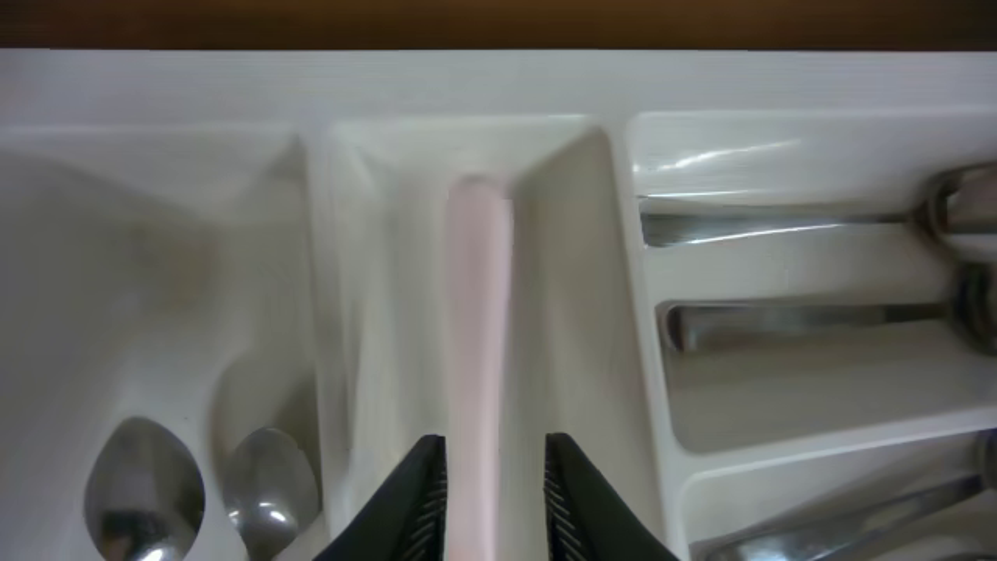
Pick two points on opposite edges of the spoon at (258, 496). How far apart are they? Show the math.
Real size: about 2.8 cm
Endpoints: (228, 513), (311, 470)
Size in pixels = sqrt((311 - 228)^2 + (513 - 470)^2) = 93 px
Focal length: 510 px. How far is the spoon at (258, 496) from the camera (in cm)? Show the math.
Distance from the camera = focal length * real size / size in pixels = 510 * 2.8 / 93 = 15.4 cm
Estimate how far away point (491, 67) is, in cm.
14.7
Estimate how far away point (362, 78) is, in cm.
14.1
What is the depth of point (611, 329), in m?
0.14
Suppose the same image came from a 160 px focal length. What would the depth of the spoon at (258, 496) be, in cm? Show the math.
Distance from the camera = focal length * real size / size in pixels = 160 * 2.8 / 93 = 4.8 cm
